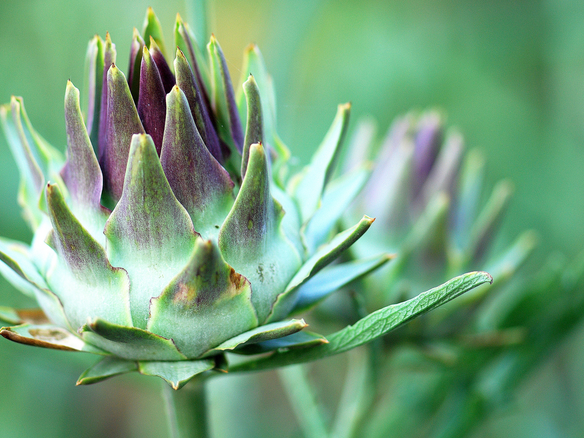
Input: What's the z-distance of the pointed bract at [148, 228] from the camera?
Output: about 21.9 cm
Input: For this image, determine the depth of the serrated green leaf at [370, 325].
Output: about 21.7 cm
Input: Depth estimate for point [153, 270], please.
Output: about 22.1 cm
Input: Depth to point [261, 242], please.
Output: about 22.6 cm
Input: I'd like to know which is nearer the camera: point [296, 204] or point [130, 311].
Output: point [130, 311]
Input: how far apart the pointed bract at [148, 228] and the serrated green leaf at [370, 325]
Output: about 5.6 cm
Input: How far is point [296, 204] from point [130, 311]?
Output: about 5.8 cm
